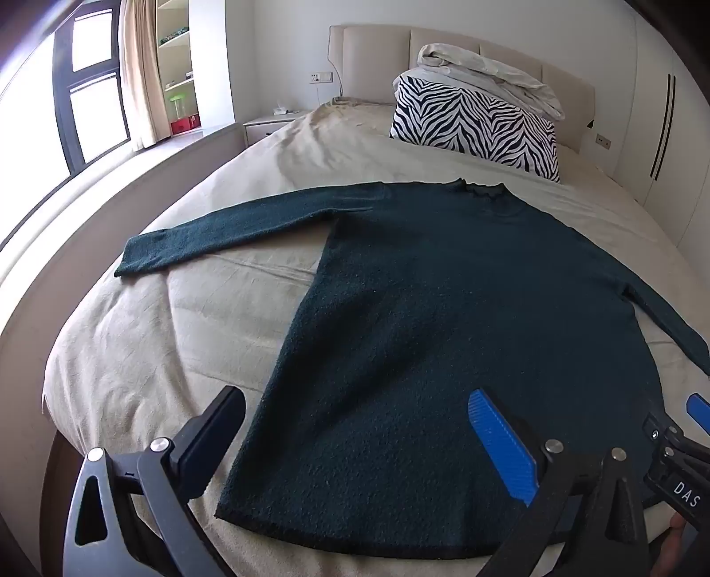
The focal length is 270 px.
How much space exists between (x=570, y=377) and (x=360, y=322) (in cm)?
22.6

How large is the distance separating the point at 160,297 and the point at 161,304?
1.5 centimetres

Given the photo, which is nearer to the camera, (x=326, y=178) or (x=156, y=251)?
(x=156, y=251)

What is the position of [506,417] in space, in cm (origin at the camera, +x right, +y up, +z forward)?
(5.2, -3.8, 7.8)

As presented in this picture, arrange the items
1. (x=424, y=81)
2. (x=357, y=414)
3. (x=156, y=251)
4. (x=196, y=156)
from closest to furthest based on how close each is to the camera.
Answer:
(x=357, y=414)
(x=156, y=251)
(x=424, y=81)
(x=196, y=156)

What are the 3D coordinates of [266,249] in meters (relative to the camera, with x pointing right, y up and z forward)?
(-0.109, 0.072, 0.315)

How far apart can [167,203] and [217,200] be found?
1010mm

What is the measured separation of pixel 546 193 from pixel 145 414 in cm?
86.3

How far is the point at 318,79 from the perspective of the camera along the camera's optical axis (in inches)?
56.18

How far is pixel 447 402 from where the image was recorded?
19.7 cm

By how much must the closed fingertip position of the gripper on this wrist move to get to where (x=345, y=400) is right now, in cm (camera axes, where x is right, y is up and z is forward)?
(-0.8, -3.6, 6.9)

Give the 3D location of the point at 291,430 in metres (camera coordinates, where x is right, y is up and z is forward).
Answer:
(-0.047, -0.089, 0.181)

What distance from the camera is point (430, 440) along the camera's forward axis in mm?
176

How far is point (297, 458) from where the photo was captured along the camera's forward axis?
0.551 feet

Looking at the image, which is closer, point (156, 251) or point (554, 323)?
point (554, 323)

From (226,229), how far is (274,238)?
8.1cm

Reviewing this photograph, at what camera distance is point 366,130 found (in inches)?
31.16

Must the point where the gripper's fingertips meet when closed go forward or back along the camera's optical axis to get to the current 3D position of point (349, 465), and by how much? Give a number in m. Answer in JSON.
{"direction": "forward", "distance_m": 0.035}

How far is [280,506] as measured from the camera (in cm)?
14.1

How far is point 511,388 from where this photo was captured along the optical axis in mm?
203

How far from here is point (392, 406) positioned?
19.6 centimetres

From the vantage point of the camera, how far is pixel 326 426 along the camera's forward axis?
185mm

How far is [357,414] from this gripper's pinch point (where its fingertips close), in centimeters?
7.6

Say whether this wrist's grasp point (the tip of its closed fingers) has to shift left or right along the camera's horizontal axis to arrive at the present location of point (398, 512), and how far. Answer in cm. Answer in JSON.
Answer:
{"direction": "right", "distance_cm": 2.8}

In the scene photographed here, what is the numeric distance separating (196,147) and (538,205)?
1.606m

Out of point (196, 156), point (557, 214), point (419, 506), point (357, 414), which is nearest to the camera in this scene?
point (419, 506)

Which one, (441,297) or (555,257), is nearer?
(441,297)
